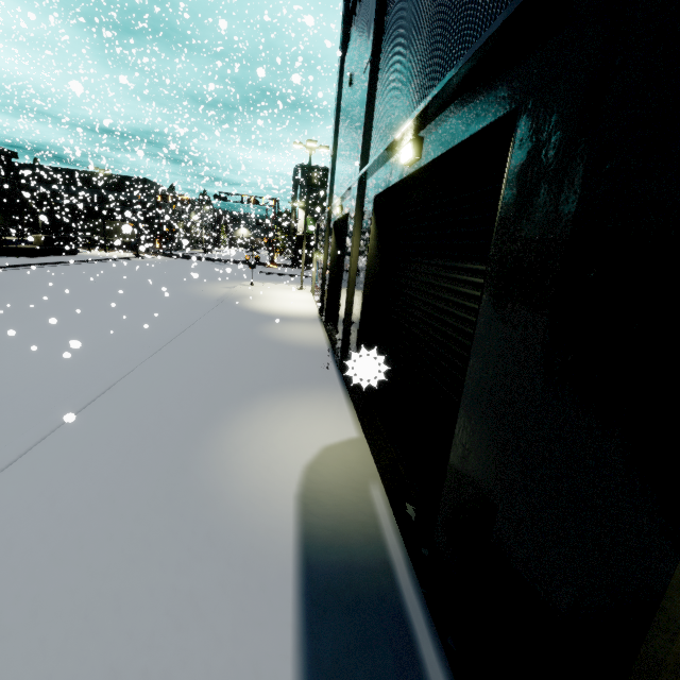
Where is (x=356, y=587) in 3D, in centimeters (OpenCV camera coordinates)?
(16, 242, 333)

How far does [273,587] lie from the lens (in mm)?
3254

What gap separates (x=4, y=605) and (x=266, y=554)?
2.17 m

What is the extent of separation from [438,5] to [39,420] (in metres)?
8.75

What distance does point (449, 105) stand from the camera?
12.4 ft

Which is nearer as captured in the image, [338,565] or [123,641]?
[123,641]

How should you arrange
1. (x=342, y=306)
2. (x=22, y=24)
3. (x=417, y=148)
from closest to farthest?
(x=417, y=148) < (x=342, y=306) < (x=22, y=24)

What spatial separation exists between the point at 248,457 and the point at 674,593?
481 centimetres

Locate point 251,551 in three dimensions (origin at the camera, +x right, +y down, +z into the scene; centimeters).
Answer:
(-94, 224, 359)

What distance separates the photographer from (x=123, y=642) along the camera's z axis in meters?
2.69

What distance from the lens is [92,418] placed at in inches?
229

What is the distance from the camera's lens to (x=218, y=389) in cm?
741

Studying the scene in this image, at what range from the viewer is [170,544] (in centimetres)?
358

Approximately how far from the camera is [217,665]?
2604 millimetres

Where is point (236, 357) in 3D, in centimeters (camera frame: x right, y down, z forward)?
(-291, 49, 954)

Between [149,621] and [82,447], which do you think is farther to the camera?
[82,447]

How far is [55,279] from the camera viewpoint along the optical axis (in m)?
20.9

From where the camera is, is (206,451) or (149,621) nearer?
(149,621)

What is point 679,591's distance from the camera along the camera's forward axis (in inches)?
47.7

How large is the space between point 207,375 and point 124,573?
5159 mm

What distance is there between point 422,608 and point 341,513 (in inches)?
52.8

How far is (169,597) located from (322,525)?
5.40 feet

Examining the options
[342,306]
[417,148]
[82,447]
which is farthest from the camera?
[342,306]
